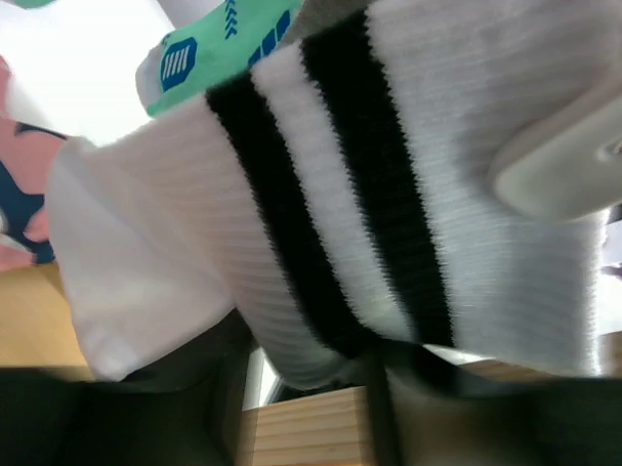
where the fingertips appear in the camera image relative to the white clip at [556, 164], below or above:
below
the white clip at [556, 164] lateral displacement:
right 4.4 centimeters
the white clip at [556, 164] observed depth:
6.9 centimeters
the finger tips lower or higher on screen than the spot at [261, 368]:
higher
